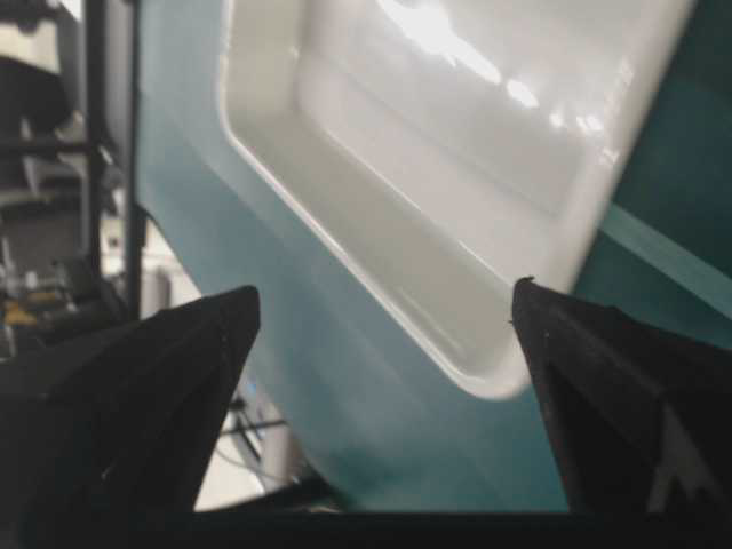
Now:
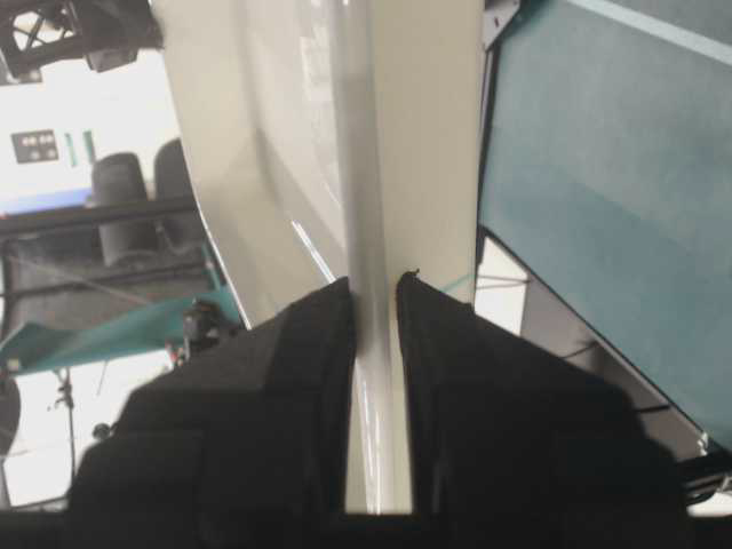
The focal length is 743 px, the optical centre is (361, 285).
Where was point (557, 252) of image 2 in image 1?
[197, 241]
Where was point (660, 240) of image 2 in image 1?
[269, 237]
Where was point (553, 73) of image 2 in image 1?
[182, 35]
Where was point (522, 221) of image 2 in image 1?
[169, 204]
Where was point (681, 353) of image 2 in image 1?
[289, 365]
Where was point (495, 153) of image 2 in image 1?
[146, 124]
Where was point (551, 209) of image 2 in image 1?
[190, 193]
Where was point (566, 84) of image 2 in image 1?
[193, 48]
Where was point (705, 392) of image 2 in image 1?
[309, 409]
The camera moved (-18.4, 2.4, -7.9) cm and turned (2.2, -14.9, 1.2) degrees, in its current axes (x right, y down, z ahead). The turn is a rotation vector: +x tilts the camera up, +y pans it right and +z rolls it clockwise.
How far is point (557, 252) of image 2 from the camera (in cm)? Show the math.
Match in image 1: (197, 241)
Lens distortion: small
Corrected for the turn = (197, 241) rotated by (-2.2, 14.9, -1.2) degrees = (392, 272)
Shift in x = 392 - 557 = -165 px
Pixels from centre = 392 - 361 = 31 px
Depth = (focal length * move right - pixels from centre * move ahead) / shift = (743 * (-18.4) - 31 * (-7.9)) / (-165) = (-13671.2 - (-244.9)) / (-165) = -13426.3 / (-165) = 81.4 cm
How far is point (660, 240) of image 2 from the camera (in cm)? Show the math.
Match in image 1: (269, 237)
Lens distortion: small
Corrected for the turn = (269, 237) rotated by (-2.2, 14.9, -1.2) degrees = (463, 266)
Shift in x = 463 - 660 = -197 px
Pixels from centre = 463 - 361 = 102 px
Depth = (focal length * move right - pixels from centre * move ahead) / shift = (743 * (-18.4) - 102 * (-7.9)) / (-197) = (-13671.2 - (-805.8)) / (-197) = -12865.4 / (-197) = 65.3 cm
